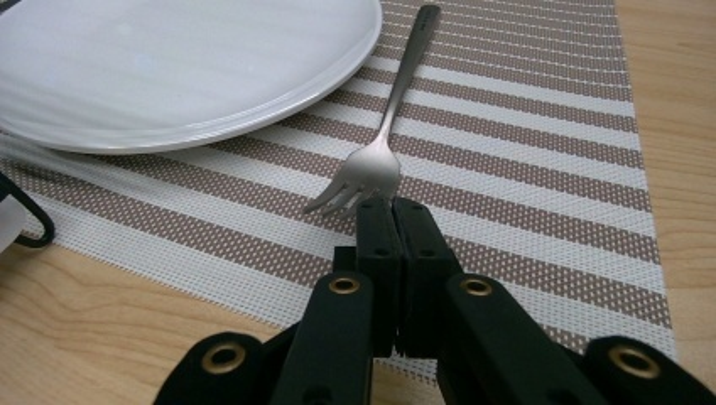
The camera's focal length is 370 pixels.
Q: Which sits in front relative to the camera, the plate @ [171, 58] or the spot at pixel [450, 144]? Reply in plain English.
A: The spot at pixel [450, 144] is closer.
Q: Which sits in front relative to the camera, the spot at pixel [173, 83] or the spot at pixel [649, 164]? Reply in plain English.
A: The spot at pixel [649, 164] is closer.
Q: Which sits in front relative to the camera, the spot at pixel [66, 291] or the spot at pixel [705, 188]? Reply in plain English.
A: The spot at pixel [66, 291] is closer.
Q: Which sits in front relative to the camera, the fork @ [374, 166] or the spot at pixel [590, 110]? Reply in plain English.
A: The fork @ [374, 166] is closer.
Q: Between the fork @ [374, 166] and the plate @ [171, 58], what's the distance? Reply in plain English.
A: Roughly 0.131 m.
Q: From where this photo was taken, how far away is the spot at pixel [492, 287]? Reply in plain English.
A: That's 0.069 m.
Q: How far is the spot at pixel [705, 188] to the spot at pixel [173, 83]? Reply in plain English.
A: My estimate is 0.238 m.
